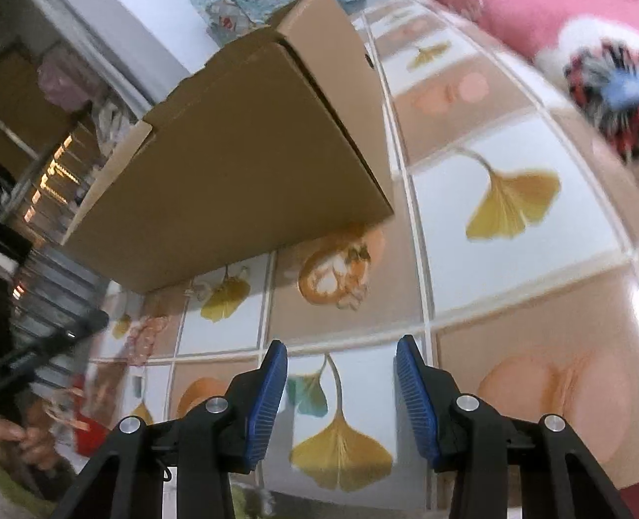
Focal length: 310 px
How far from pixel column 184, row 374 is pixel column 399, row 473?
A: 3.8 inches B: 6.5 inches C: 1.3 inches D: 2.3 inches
B
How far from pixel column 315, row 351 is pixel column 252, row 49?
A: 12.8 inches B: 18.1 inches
A
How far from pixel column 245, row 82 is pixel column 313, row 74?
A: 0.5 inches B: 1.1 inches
B
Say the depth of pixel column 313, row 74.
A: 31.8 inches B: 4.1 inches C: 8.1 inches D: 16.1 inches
B
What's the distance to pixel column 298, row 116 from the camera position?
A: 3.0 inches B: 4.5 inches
B
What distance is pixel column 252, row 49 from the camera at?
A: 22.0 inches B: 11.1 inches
B
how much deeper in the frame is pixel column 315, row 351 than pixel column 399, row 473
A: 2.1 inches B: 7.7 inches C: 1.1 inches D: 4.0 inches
A
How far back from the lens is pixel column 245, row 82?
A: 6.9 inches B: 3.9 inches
B
